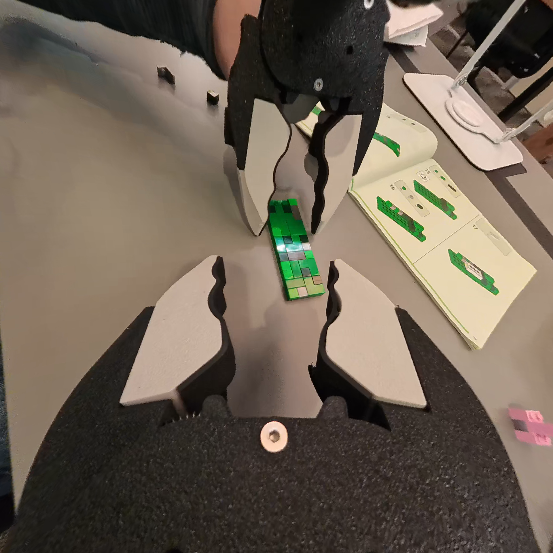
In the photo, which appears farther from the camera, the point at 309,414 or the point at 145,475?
the point at 309,414

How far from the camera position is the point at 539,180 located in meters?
0.405

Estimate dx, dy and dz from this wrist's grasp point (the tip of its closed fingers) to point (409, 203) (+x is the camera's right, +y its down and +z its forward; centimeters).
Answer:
(15.7, -7.7, 13.2)

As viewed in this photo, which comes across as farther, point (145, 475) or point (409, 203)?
point (409, 203)

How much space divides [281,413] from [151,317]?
0.375 ft

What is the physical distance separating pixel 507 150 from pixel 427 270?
1.203ft

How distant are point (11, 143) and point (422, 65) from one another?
64.4cm

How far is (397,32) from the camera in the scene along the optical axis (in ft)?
1.259

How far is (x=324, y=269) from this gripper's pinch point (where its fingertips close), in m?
0.078

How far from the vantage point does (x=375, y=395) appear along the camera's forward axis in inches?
2.40

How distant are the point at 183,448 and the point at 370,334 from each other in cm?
6.1

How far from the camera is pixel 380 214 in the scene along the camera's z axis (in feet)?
0.828

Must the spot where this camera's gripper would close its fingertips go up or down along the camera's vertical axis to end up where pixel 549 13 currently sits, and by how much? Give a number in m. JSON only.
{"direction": "up", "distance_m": 1.153}

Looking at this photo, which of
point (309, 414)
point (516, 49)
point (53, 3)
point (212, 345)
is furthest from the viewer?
point (516, 49)

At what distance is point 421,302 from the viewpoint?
225 millimetres

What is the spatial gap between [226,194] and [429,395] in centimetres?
20.2

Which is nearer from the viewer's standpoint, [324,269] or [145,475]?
[145,475]

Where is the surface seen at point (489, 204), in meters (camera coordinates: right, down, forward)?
(0.302, -0.103, 0.330)

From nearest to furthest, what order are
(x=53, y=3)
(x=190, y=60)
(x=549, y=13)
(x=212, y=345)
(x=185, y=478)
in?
(x=185, y=478)
(x=212, y=345)
(x=53, y=3)
(x=190, y=60)
(x=549, y=13)

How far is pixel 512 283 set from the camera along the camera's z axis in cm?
27.1

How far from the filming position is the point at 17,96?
0.189 m

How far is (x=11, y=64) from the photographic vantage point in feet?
0.651

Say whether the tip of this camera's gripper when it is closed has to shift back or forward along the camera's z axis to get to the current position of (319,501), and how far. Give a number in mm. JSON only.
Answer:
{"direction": "back", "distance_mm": 102}

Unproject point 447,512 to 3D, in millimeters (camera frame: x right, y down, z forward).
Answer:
(29, 41, 40)

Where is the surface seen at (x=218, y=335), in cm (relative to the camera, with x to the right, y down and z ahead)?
(-1.9, 2.0, 7.8)

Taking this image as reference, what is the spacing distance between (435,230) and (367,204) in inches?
3.59

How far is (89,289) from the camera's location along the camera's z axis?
5.95 inches
